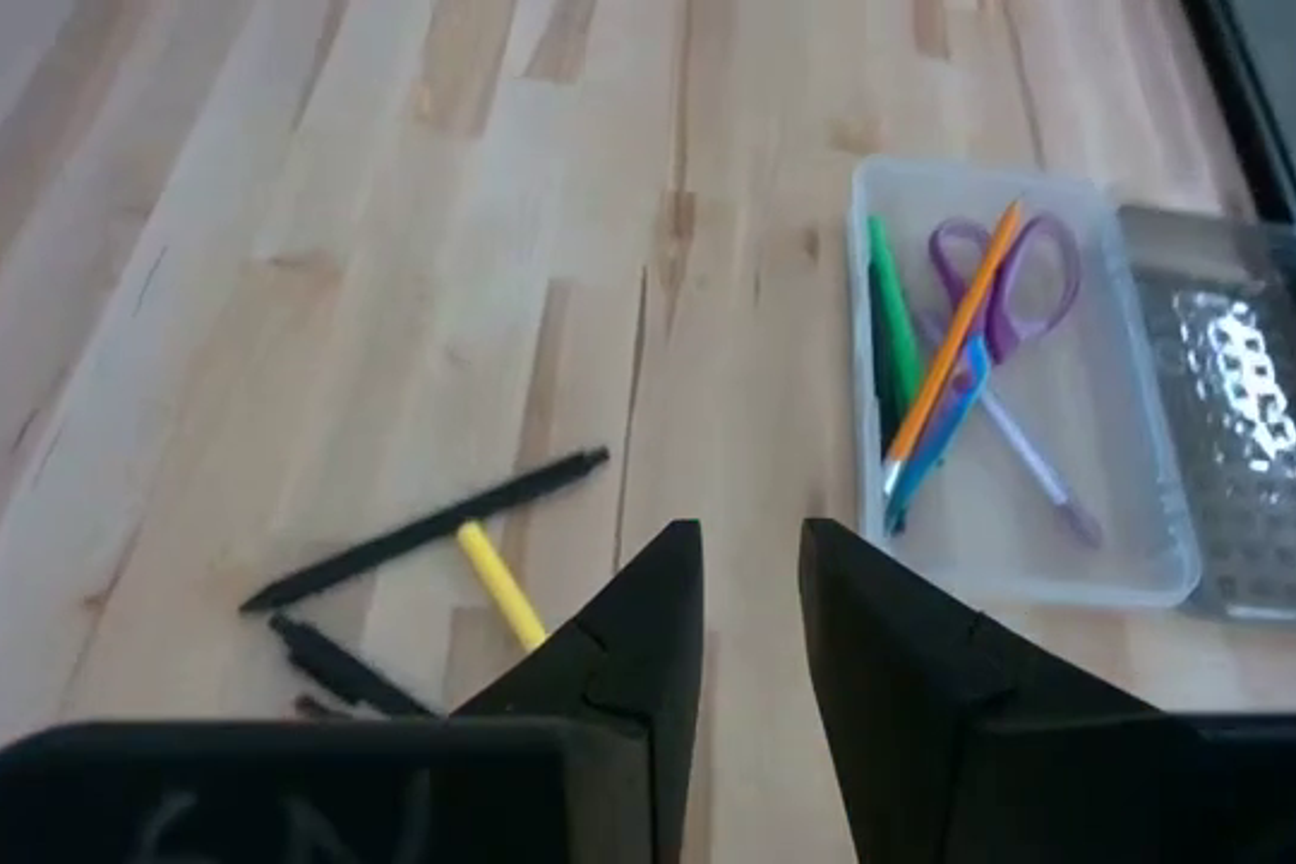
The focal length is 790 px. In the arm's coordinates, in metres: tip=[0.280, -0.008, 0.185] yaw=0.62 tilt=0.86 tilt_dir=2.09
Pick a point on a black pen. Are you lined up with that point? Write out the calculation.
Black pen: pixel (567, 469)
Going straight down, the gripper lands at: (664, 738)
Gap right in the image ≈ -0.041 m
Gap up in the image ≈ 0.099 m
Image right, in the arm's axes = (cos(yaw), sin(yaw)) = (cos(0.62), sin(0.62)) = (0.814, 0.581)
Image up, in the arm's axes = (-sin(yaw), cos(yaw)) = (-0.581, 0.814)
Move = gap right × image right + gap up × image up = -0.041 × (0.814, 0.581) + 0.099 × (-0.581, 0.814) = (-0.091, 0.057) m
Goal = tip + move = (0.280, -0.008) + (-0.091, 0.057) = (0.189, 0.049) m
Distance to move = √((-0.091)² + 0.057²) = 0.107 m
Lined up (within 0.02 m)? 0.107 ≥ 0.02, so no
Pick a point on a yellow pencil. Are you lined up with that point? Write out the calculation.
Yellow pencil: pixel (483, 553)
Going straight down, the gripper lands at: (664, 738)
Gap right in the image ≈ -0.069 m
Gap up in the image ≈ 0.063 m
Image right, in the arm's axes = (cos(yaw), sin(yaw)) = (cos(0.62), sin(0.62)) = (0.814, 0.581)
Image up, in the arm's axes = (-sin(yaw), cos(yaw)) = (-0.581, 0.814)
Move = gap right × image right + gap up × image up = -0.069 × (0.814, 0.581) + 0.063 × (-0.581, 0.814) = (-0.093, 0.011) m
Goal = tip + move = (0.280, -0.008) + (-0.093, 0.011) = (0.187, 0.003) m
Distance to move = √((-0.093)² + 0.011²) = 0.094 m
Lined up (within 0.02 m)? 0.094 ≥ 0.02, so no
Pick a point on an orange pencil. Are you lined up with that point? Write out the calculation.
Orange pencil: pixel (934, 382)
Going straight down, the gripper lands at: (664, 738)
Gap right in the image ≈ 0.114 m
Gap up in the image ≈ 0.144 m
Image right, in the arm's axes = (cos(yaw), sin(yaw)) = (cos(0.62), sin(0.62)) = (0.814, 0.581)
Image up, in the arm's axes = (-sin(yaw), cos(yaw)) = (-0.581, 0.814)
Move = gap right × image right + gap up × image up = 0.114 × (0.814, 0.581) + 0.144 × (-0.581, 0.814) = (0.009, 0.183) m
Goal = tip + move = (0.280, -0.008) + (0.009, 0.183) = (0.289, 0.175) m
Distance to move = √(0.009² + 0.183²) = 0.183 m
Lined up (within 0.02 m)? 0.183 ≥ 0.02, so no
